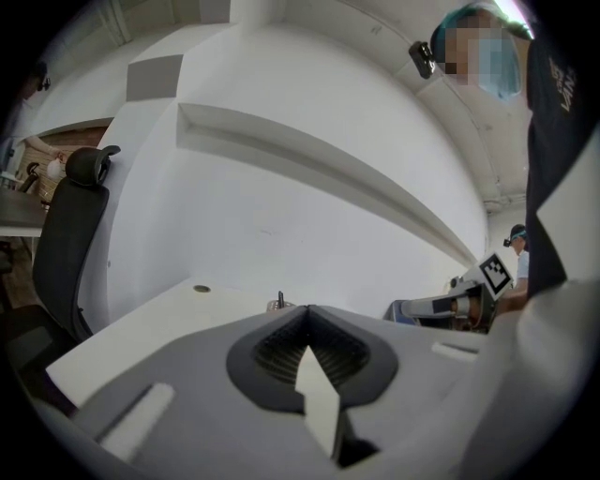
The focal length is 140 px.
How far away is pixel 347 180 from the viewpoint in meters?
0.76

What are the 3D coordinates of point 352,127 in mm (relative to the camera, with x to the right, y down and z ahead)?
(255, -563, 588)

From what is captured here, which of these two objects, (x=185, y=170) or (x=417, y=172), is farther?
(x=417, y=172)

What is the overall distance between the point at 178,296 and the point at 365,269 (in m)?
0.87

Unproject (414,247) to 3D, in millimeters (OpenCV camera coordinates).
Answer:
(872, 66, 921)

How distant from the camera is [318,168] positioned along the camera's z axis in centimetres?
70.7

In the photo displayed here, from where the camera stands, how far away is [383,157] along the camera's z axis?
2.096 feet

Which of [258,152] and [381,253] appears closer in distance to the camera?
[258,152]

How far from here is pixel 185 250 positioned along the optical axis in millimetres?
522

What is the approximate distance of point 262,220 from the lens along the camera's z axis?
62.5 centimetres

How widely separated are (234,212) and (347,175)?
0.63m

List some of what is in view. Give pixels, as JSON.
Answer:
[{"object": "marker", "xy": [280, 296]}]

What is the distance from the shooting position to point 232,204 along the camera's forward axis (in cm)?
58.9

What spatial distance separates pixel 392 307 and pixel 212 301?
3.386 feet

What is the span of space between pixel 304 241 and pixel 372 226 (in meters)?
0.44

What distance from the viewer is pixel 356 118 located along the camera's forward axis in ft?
1.98

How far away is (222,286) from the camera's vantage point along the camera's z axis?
1.832 feet
